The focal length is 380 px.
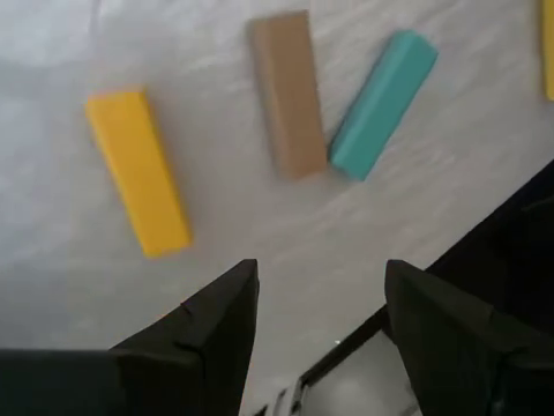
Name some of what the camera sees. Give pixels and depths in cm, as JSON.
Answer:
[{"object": "teal block", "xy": [383, 88], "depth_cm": 18.5}, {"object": "yellow block", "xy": [137, 171], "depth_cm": 15.9}, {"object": "brown block", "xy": [289, 95], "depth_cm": 17.1}]

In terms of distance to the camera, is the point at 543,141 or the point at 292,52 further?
the point at 543,141

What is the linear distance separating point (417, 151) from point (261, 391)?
192 millimetres

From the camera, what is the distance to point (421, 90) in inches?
8.38

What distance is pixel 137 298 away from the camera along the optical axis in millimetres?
201

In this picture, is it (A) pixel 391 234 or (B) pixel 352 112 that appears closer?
(B) pixel 352 112

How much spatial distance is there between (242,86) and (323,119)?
1.85 inches

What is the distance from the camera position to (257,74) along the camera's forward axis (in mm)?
177

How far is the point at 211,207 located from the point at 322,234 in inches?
2.80

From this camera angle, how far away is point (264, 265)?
22.1 centimetres

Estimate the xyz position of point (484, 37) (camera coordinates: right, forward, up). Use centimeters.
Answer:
(11.9, 21.4, 9.8)

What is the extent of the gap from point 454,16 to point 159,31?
155 mm

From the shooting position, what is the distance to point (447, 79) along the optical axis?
21.6 centimetres

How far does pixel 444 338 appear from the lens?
70mm

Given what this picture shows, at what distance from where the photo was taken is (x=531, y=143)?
0.259m

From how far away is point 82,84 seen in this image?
0.154 meters

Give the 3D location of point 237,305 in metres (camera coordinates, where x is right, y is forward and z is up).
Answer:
(-0.009, 0.080, -0.021)

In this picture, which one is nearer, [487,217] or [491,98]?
[491,98]
